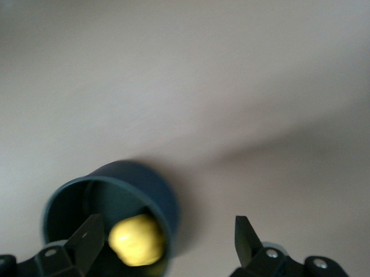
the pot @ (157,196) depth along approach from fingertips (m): 0.113
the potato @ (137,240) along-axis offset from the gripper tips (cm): 10.9
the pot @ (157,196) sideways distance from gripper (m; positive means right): -0.023
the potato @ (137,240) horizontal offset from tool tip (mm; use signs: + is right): -50
